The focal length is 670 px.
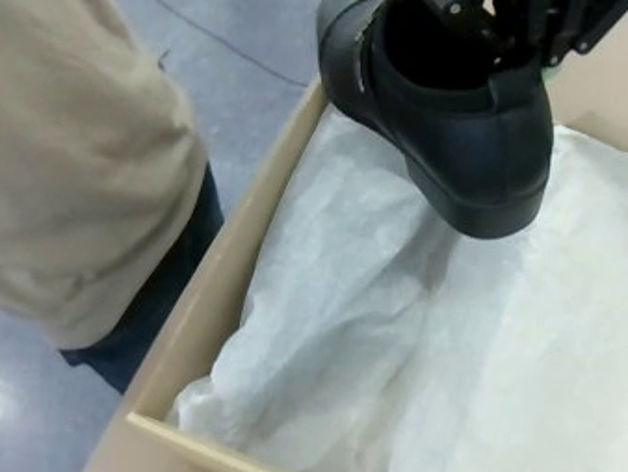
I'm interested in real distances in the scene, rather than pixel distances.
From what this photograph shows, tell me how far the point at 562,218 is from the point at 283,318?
21.2cm

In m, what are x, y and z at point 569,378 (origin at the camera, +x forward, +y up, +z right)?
(0.422, -0.093, 0.171)

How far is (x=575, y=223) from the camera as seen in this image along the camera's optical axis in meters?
0.467

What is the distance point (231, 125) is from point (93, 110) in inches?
53.38

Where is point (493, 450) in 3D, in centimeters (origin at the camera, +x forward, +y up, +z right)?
(38.4, -12.9, 10.9)

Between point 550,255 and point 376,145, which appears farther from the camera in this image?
point 376,145

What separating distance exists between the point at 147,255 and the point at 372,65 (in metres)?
0.445

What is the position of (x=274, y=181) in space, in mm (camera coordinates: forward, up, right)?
(546, 45, -32)

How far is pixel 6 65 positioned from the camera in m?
0.537

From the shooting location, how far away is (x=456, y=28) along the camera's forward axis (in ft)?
0.981

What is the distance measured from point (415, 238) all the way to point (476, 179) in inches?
5.97

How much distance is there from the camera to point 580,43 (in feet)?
1.092

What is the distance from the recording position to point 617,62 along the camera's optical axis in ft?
2.246

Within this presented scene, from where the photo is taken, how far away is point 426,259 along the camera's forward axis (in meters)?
0.495

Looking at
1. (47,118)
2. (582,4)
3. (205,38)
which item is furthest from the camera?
(205,38)

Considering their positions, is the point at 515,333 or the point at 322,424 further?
the point at 322,424

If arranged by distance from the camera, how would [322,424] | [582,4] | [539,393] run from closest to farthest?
[582,4], [539,393], [322,424]

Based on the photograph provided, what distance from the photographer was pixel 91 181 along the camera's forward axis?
0.642 metres

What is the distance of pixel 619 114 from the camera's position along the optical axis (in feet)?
2.115

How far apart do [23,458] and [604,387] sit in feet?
5.167

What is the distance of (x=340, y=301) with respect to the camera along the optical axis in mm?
464

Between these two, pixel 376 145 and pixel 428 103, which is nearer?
pixel 428 103

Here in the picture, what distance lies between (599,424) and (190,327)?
11.93 inches
